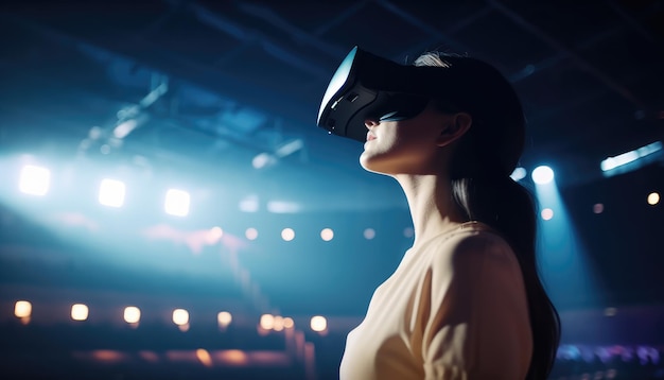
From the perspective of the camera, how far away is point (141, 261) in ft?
37.1

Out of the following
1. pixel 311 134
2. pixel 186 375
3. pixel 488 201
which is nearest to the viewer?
pixel 488 201

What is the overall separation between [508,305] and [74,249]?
11.4m

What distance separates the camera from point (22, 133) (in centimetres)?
912

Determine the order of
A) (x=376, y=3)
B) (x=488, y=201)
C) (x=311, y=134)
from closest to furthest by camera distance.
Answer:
(x=488, y=201) < (x=376, y=3) < (x=311, y=134)

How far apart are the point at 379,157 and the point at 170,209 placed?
10.7 m

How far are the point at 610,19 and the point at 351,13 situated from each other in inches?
119

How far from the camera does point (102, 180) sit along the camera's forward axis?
34.3ft

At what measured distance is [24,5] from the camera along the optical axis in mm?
5680

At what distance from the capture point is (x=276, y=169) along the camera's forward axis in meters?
10.4

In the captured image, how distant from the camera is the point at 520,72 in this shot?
22.1 ft

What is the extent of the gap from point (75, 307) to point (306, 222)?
5.54m

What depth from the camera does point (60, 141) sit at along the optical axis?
9422 mm

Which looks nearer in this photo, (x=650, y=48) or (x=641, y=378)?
(x=650, y=48)

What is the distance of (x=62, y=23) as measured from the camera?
5.94 m

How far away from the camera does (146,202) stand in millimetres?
11000

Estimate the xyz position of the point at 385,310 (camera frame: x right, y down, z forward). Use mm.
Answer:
(108, 242, 996)

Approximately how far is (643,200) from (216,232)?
9079 mm

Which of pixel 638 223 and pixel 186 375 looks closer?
pixel 638 223

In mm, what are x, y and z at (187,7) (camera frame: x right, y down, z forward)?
(-1660, -2086, 5672)

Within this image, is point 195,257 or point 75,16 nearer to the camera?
point 75,16

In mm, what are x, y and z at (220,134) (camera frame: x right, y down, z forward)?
(-1935, -963, 8555)

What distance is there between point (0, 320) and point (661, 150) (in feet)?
39.9
